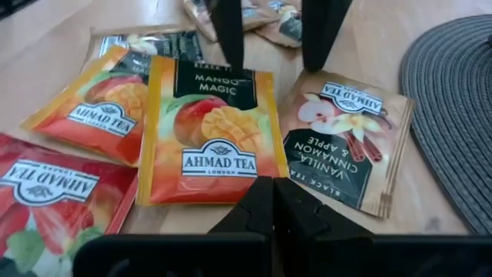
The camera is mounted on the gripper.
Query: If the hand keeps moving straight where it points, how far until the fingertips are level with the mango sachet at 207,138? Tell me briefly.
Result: About 0.7 centimetres along the axis.
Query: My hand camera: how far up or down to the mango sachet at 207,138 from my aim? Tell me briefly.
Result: Target offset 1.8 centimetres up.
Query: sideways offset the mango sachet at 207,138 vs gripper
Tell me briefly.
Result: 2.8 centimetres left, roughly.
